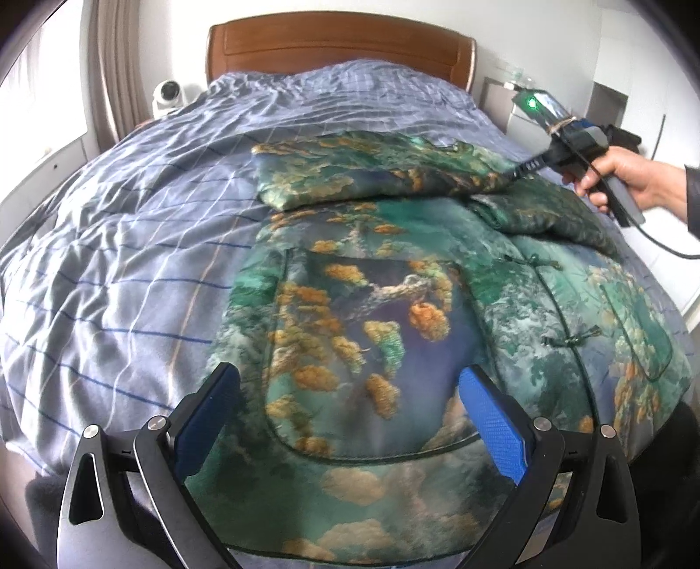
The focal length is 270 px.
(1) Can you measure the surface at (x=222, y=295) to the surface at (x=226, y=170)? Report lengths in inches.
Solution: Approx. 10.3 inches
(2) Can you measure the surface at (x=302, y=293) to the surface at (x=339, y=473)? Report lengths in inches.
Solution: Approx. 4.4 inches
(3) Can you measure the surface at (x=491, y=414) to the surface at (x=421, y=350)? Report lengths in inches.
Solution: Approx. 3.1 inches
